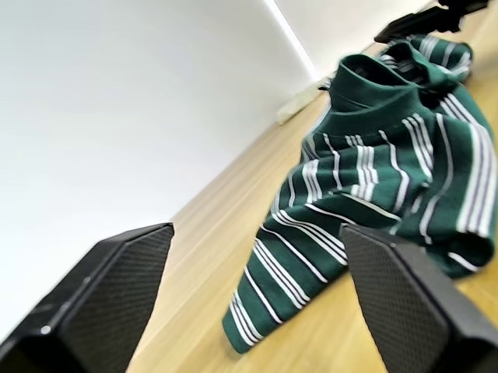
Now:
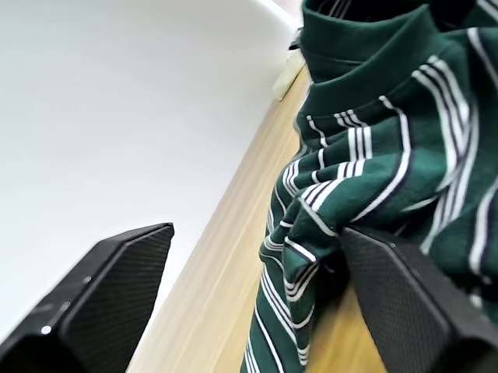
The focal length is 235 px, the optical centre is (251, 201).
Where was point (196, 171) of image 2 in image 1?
[188, 158]
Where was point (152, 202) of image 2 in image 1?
[140, 173]
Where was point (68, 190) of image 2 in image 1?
[65, 138]
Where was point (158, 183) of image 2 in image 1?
[151, 158]
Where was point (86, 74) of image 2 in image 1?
[115, 41]
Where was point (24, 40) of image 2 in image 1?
out of view
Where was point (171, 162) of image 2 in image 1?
[168, 143]
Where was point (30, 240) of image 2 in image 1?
[12, 173]
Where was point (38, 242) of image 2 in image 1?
[19, 178]
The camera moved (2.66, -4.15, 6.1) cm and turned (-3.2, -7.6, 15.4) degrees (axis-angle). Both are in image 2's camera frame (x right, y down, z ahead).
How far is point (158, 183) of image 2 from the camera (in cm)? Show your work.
In image 1: (151, 158)
Lens distortion: small
Corrected for the turn = (151, 158) rotated by (3.2, 7.6, -15.4) degrees = (176, 170)
Parallax in x = 176 - 158 = 18 px
Pixels from centre = 176 - 251 = -75 px
Depth = (focal length * move right - pixels from centre * move ahead) / parallax = (235 * 2.66 - (-75) * 6.1) / 18 = (625.1 - (-457.5)) / 18 = 1082.6 / 18 = 60.1 cm
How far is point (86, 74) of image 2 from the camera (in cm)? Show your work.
In image 1: (115, 41)
Lens distortion: small
Corrected for the turn = (115, 41) rotated by (3.2, 7.6, -15.4) degrees = (113, 71)
Parallax in x = 113 - 86 = 27 px
Pixels from centre = 113 - 251 = -138 px
Depth = (focal length * move right - pixels from centre * move ahead) / parallax = (235 * 2.66 - (-138) * 6.1) / 27 = (625.1 - (-841.8)) / 27 = 1466.9 / 27 = 54.3 cm
